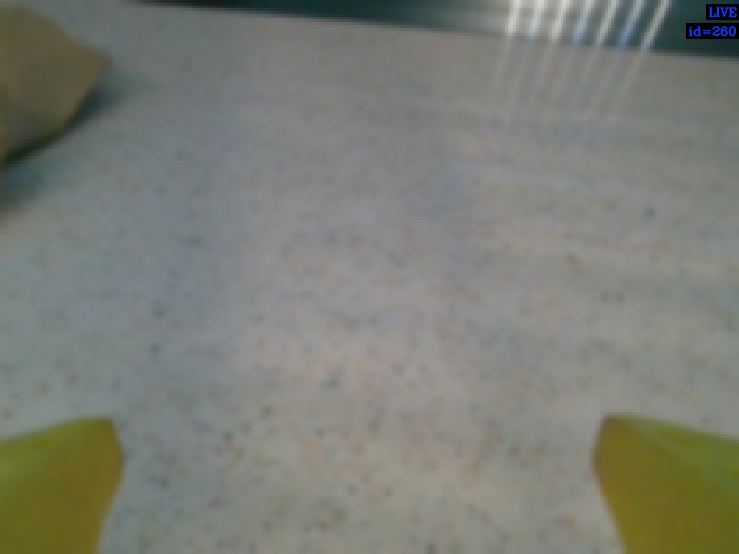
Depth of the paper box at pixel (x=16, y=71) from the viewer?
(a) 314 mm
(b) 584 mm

(a)

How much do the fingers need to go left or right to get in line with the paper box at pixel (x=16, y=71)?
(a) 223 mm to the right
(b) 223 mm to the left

(b)

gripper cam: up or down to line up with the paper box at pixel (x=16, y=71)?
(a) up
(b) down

(a)

